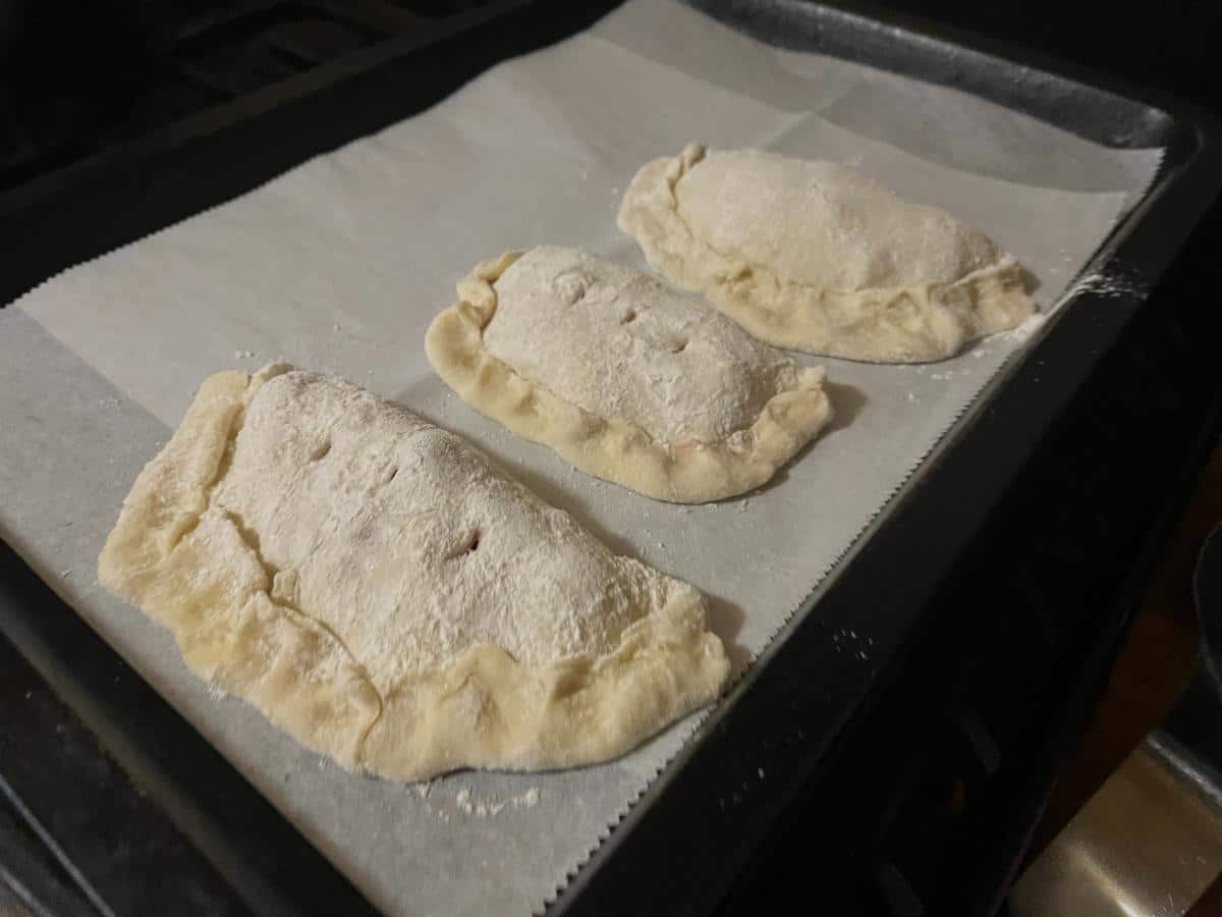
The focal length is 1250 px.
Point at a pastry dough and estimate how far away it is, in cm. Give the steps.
Position in the image: (396, 587)
Edge pixels: (136, 484), (699, 704)
Apparent size = √((699 − 136)² + (704 − 484)²) = 604 px
Physical size ≈ 15.5 cm
Depth = focal length × physical size / apparent size = 1250 × 15.5 / 604 = 32.1 cm
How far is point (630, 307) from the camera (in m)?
0.403
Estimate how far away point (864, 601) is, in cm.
31.1
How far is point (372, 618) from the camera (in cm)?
31.8
